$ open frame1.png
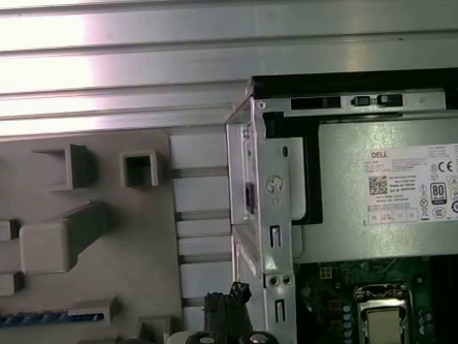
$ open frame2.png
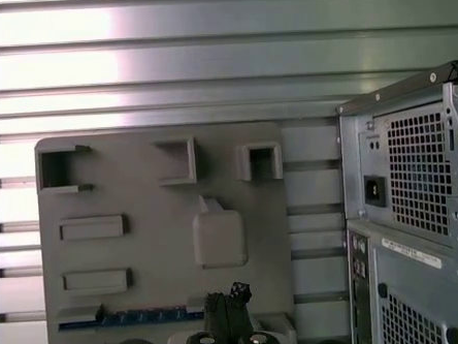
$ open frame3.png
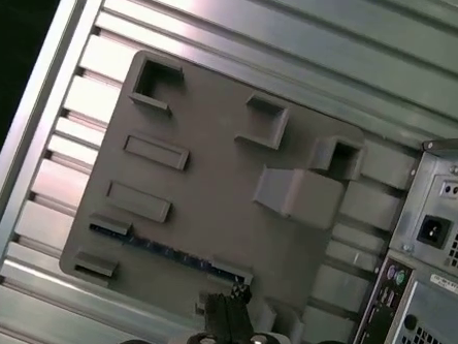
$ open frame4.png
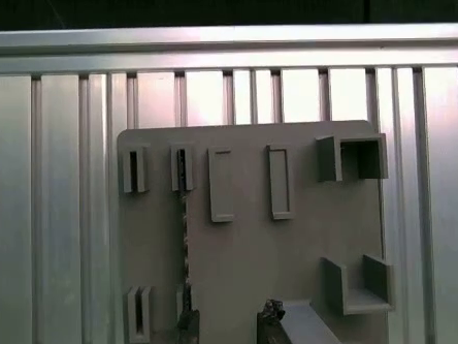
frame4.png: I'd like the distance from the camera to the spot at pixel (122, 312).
32.8 centimetres or so.

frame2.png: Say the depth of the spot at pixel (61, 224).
It's 34.0 centimetres away.

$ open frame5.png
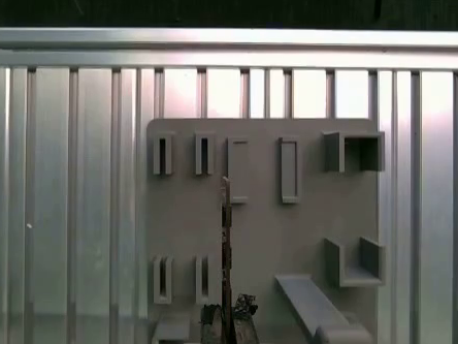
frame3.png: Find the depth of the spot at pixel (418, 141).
38.4 centimetres from the camera.

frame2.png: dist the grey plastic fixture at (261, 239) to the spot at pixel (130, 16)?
Roughly 23.4 centimetres in a straight line.

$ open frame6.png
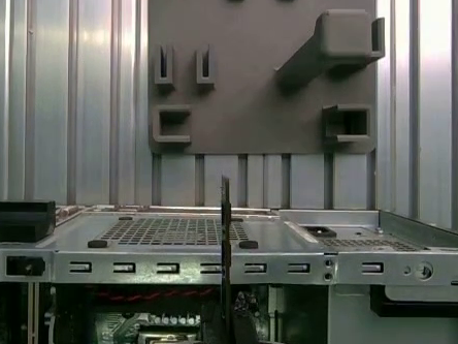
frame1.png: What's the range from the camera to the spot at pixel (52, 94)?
36.7 centimetres or so.

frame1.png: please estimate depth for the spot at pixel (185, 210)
Estimated at 37.9 centimetres.

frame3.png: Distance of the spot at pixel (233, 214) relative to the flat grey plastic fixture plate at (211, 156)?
The distance is about 5.4 centimetres.

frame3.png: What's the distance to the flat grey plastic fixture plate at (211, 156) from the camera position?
Around 36.1 centimetres.

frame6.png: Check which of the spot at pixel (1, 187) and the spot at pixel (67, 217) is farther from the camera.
The spot at pixel (1, 187) is more distant.

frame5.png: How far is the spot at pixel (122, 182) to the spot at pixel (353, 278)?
The distance is about 21.5 centimetres.

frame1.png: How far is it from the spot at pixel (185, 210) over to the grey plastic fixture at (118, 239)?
My estimate is 6.7 centimetres.

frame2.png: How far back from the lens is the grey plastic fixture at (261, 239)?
Roughly 37.0 centimetres from the viewpoint.

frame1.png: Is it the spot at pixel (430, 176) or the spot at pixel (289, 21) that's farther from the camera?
My answer is the spot at pixel (289, 21).

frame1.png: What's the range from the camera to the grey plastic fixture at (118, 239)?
The grey plastic fixture at (118, 239) sits about 36.9 centimetres away.

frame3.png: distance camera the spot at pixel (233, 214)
The spot at pixel (233, 214) sits about 36.4 centimetres away.

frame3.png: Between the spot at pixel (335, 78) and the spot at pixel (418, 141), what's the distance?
I get 9.5 centimetres.

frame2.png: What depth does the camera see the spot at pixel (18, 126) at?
Depth: 35.4 centimetres.

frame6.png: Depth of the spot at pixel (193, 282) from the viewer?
I'd say 20.8 centimetres.

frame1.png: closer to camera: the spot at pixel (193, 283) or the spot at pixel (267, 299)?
It looks like the spot at pixel (267, 299) is nearer.

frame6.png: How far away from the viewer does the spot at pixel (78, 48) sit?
I'd estimate 36.1 centimetres.

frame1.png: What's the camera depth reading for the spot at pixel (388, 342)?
The spot at pixel (388, 342) sits about 37.7 centimetres away.

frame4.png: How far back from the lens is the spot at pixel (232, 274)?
32.9 centimetres from the camera.

